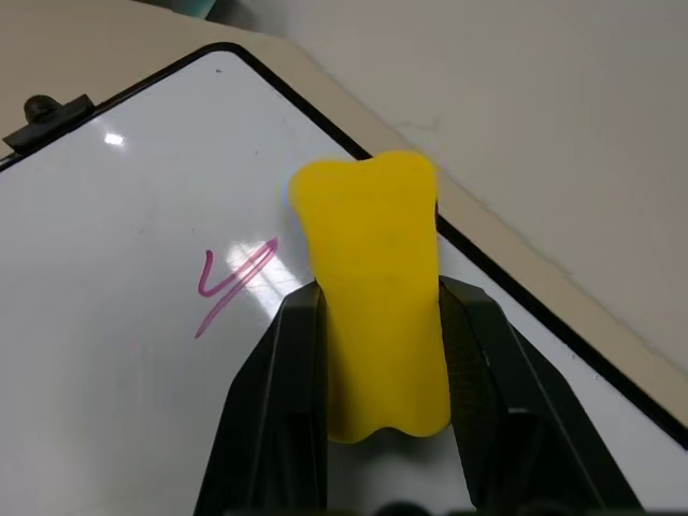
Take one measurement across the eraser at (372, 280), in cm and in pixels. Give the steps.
Actual span ~ 6.2 cm
Opposite edges: (361, 161), (386, 427)
Span in the image = sqrt((386 - 361)**2 + (427 - 161)**2) = 267 px
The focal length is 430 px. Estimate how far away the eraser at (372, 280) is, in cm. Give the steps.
Depth = focal length * actual span / span in the image = 430 * 6.2 / 267 = 10.0 cm
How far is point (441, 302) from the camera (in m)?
0.093
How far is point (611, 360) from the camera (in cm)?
10.8
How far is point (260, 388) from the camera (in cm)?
6.6
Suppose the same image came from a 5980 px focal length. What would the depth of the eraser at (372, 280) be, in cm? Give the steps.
Depth = focal length * actual span / span in the image = 5980 * 6.2 / 267 = 138.9 cm
